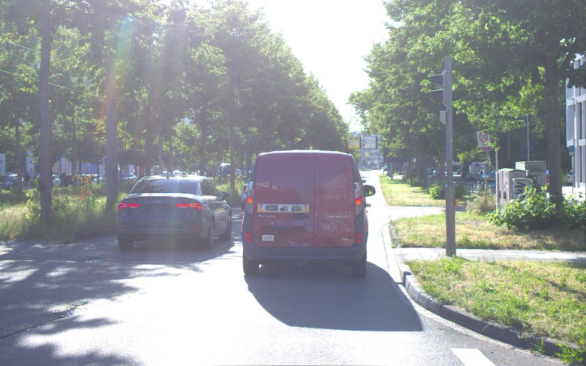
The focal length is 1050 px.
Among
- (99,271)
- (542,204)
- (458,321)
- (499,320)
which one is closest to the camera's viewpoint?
(499,320)

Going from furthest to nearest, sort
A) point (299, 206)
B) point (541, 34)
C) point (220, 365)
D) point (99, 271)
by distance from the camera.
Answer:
point (541, 34) > point (99, 271) > point (299, 206) > point (220, 365)

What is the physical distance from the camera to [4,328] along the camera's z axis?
9918 millimetres

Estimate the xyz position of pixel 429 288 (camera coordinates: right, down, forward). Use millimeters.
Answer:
(1683, 1316, 12695)

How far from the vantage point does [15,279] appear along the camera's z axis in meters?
14.1

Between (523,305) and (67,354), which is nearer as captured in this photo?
(67,354)

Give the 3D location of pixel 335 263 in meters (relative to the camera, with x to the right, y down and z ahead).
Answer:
(0.58, 1.09, 13.67)

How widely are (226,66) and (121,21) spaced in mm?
10190

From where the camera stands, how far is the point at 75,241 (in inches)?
830

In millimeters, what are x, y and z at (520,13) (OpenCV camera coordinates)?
(4773, -3438, 21780)

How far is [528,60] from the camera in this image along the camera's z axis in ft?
79.5

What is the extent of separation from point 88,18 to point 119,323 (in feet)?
48.9

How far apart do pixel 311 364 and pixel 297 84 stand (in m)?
56.1

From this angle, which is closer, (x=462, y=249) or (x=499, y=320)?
(x=499, y=320)

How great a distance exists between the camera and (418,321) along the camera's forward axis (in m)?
10.9

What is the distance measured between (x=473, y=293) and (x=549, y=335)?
2.71m

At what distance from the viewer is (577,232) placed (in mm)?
21378

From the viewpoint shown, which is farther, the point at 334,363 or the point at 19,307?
the point at 19,307

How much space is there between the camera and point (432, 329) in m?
10.3

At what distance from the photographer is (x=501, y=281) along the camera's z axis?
13.2 m

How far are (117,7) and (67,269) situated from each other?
844cm

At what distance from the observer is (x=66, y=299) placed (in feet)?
39.2

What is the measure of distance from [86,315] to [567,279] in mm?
6354
